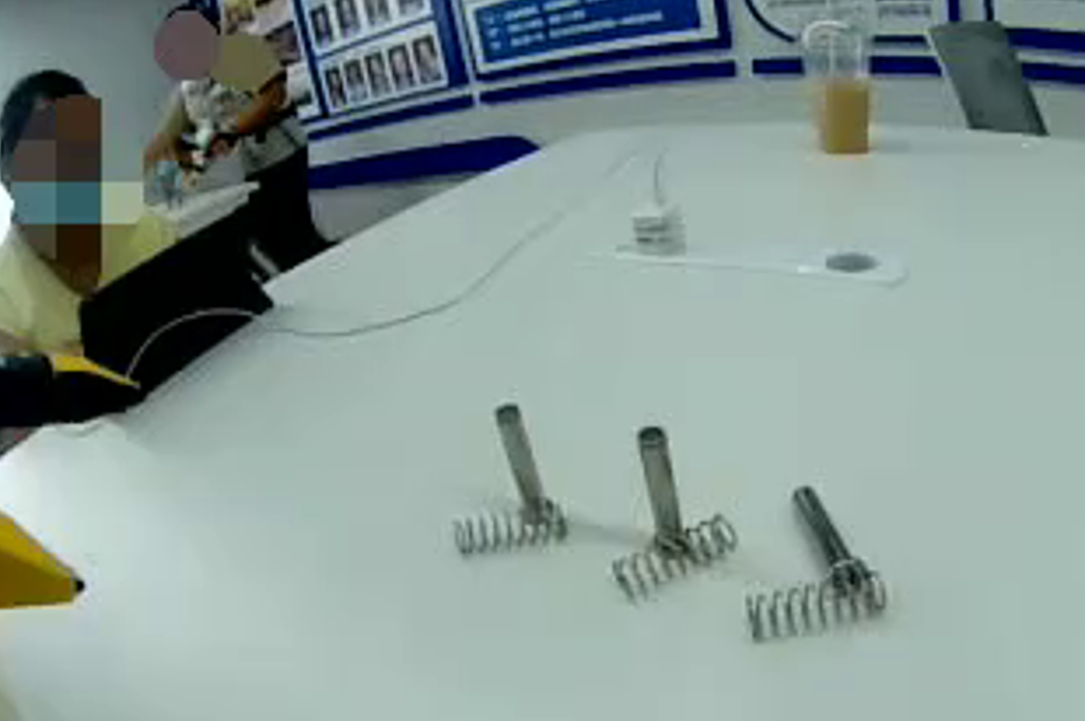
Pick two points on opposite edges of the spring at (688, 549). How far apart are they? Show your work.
True span ≈ 5.2 cm
Edge pixels: (621, 583), (731, 528)
Span in pixels = √((731 − 621)² + (583 − 528)²) = 123 px
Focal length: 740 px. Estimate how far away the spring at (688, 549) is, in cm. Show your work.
Depth = focal length × true span / span in pixels = 740 × 5.2 / 123 = 31.3 cm
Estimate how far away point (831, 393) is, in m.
0.396
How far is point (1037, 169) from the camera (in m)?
0.735
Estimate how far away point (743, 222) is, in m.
0.674
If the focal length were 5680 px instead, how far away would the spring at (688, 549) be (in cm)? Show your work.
Depth = focal length × true span / span in pixels = 5680 × 5.2 / 123 = 240.1 cm
